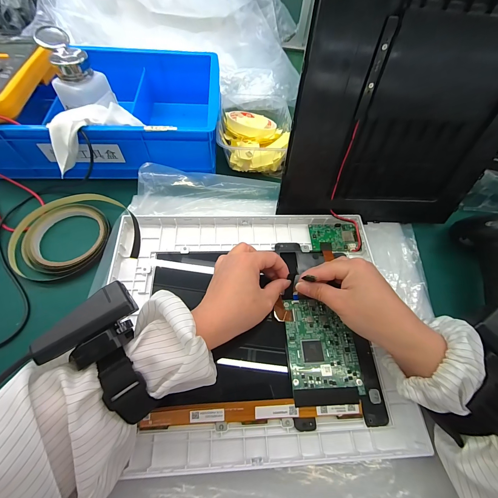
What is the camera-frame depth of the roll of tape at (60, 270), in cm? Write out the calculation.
Opposite edges: (7, 257), (137, 220)
True size across the line of sight ≈ 17.1 cm
Size in the image = √((137 - 7)² + (257 - 220)²) = 135 px
Focal length ≈ 260 px
Distance = focal length · true size / size in the image = 260 · 17.1 / 135 = 32.9 cm
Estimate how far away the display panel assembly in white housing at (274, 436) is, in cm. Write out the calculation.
Opposite edges: (111, 278), (425, 278)
True size across the line of sight ≈ 33.5 cm
Size in the image = 425 - 111 = 314 px
Distance = focal length · true size / size in the image = 260 · 33.5 / 314 = 27.7 cm
